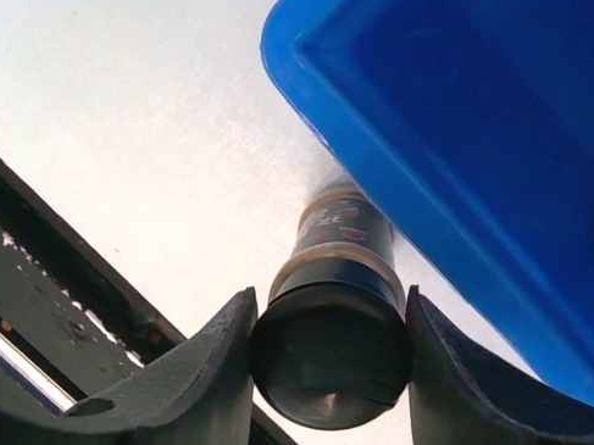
<question>Is it the spot at (403,182) or the spot at (498,5) that's closer to the camera?</question>
<answer>The spot at (403,182)</answer>
<question>Which is at less depth: the spot at (468,439) or the spot at (495,15)?</question>
<answer>The spot at (468,439)</answer>
<question>Based on this photo, what's the distance between the spot at (498,5) and the spot at (495,15)?</question>
<answer>About 0.3cm</answer>
<question>Please tell me the depth of the spot at (512,371) as seen from the camera.</question>
<answer>About 8.7cm</answer>
<question>Estimate the camera's range to the spot at (118,305).</question>
<answer>About 26.8cm</answer>
<question>Find the depth of the spot at (344,276).</question>
<answer>About 12.8cm</answer>
<question>I'm wondering how far the spot at (512,371) is from the spot at (118,305).</question>
<answer>About 22.1cm</answer>
